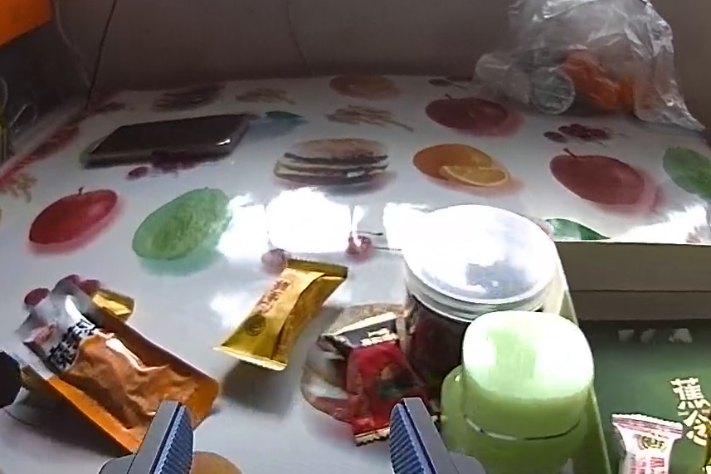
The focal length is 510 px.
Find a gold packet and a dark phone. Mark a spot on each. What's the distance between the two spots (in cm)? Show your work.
Gold packet: at (263, 338), depth ≈ 25.4 cm
Dark phone: at (203, 135), depth ≈ 47.2 cm
Gap in the image plane ≈ 18.0 cm
Depth gap = 47.2 - 25.4 = 21.8 cm
Total distance = √(gap in the image plane² + depth gap²) = √(18.0² + 21.8²) = 28.3 cm
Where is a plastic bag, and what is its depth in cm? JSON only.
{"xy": [586, 46], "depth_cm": 38.1}
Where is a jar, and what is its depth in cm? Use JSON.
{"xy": [475, 259], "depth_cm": 20.7}
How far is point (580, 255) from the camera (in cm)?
23.9
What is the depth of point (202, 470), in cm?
21.5
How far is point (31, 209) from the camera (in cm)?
43.7
